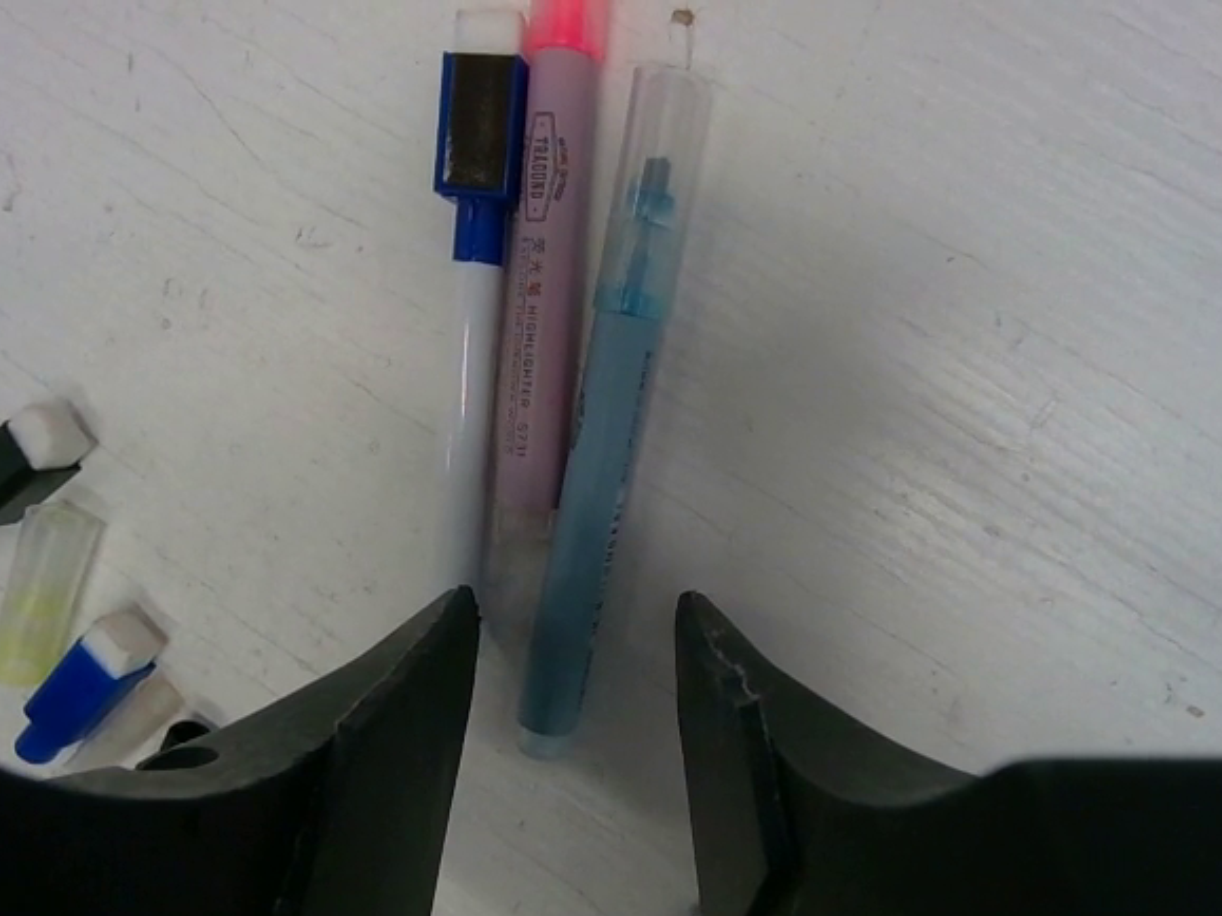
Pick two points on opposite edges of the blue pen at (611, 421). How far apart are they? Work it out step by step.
Physical size ≈ 12.3 cm
Endpoints: (550, 757), (676, 69)
Apparent size = √((676 − 550)² + (757 − 69)²) = 699 px
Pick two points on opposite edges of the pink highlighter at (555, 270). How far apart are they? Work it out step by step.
Physical size ≈ 1.2 cm
Endpoints: (509, 267), (583, 273)
Apparent size = √((583 − 509)² + (273 − 267)²) = 74 px
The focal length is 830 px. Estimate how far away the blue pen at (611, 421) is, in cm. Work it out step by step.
Distance = focal length × physical size ÷ apparent size = 830 × 12.3 ÷ 699 = 14.6 cm
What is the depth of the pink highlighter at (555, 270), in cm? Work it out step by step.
Distance = focal length × physical size ÷ apparent size = 830 × 1.2 ÷ 74 = 13.5 cm
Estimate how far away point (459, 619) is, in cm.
13.4
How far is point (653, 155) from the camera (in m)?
0.14
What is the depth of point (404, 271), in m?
0.15
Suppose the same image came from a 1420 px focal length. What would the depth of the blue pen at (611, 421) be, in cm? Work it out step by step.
Distance = focal length × physical size ÷ apparent size = 1420 × 12.3 ÷ 699 = 25.0 cm
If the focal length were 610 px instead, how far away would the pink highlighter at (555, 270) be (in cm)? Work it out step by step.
Distance = focal length × physical size ÷ apparent size = 610 × 1.2 ÷ 74 = 9.9 cm
